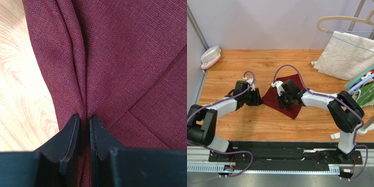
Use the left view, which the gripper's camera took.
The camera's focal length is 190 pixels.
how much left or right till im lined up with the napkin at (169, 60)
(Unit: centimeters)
6.5 centimeters to the right
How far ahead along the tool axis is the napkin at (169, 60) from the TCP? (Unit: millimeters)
roughly 29 millimeters
